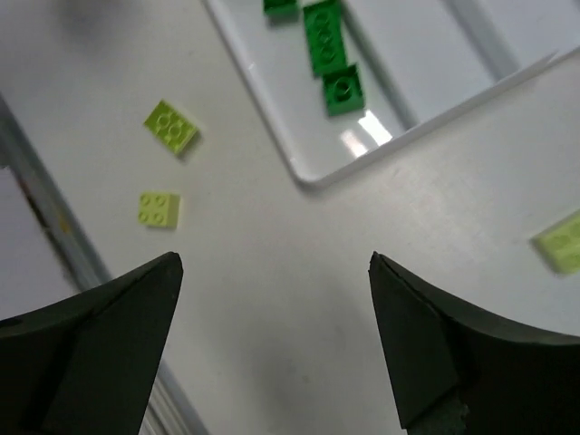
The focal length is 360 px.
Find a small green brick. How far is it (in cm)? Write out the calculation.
Position in the image: (158, 206)
Opposite edges: (138, 207), (177, 211)
Span in the image = sqrt((177 - 138)**2 + (211 - 207)**2) = 39 px
True span ~ 3.6 cm
Distance = focal length * true span / span in the image = 360 * 3.6 / 39 = 33.2 cm
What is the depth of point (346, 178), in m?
0.311
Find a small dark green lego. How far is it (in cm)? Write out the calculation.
Position in the image: (341, 83)
Opposite edges: (337, 70), (347, 111)
Span in the image = sqrt((347 - 337)**2 + (111 - 70)**2) = 42 px
True span ~ 3.5 cm
Distance = focal length * true span / span in the image = 360 * 3.5 / 42 = 30.0 cm
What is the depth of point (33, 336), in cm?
6.5
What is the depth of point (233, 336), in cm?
32.4
